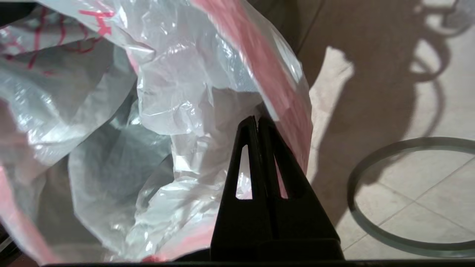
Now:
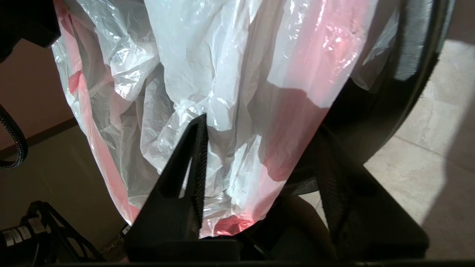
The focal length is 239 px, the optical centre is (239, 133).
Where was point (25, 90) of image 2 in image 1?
out of view
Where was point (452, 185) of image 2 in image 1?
[325, 173]
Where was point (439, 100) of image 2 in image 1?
[319, 109]
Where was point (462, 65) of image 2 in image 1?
[333, 85]
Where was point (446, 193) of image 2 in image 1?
[321, 180]
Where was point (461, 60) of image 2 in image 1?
[333, 80]
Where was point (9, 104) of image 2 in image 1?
out of view
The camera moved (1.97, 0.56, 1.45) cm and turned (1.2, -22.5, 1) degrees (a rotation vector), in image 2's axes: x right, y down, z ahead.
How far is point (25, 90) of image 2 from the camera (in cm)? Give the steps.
Match in image 1: out of view, so can't triangulate
Estimated depth ≈ 53.4 cm
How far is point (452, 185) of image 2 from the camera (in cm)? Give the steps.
Match in image 1: (325, 173)
Lens distortion: small
With the camera's turn undone = (325, 173) rotated by (-1.2, 22.5, -1) degrees = (458, 187)
Disparity in x = 458 − 452 = 6 px, too small to triangulate
Estimated depth ≈ 34.9 cm
